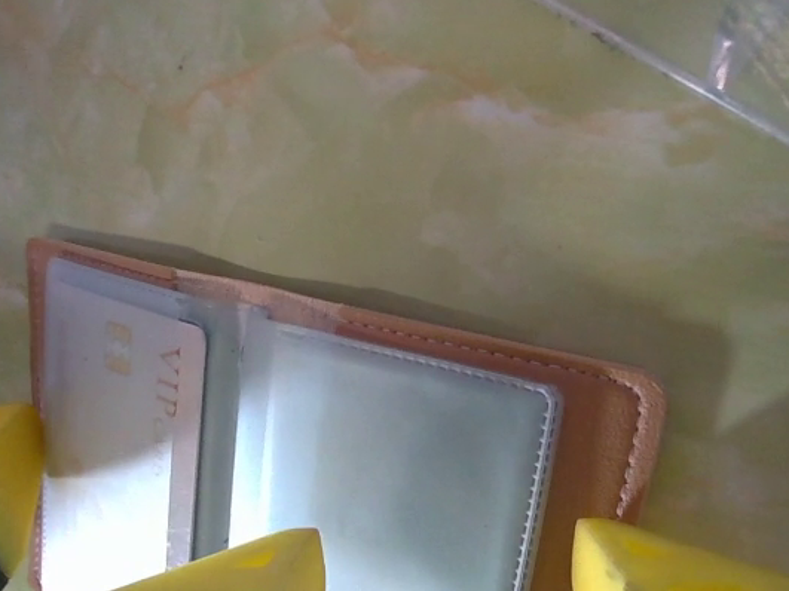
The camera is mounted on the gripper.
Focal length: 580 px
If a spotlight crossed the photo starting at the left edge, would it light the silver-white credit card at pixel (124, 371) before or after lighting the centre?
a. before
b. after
a
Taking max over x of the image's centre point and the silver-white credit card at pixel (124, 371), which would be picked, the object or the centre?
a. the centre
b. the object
a
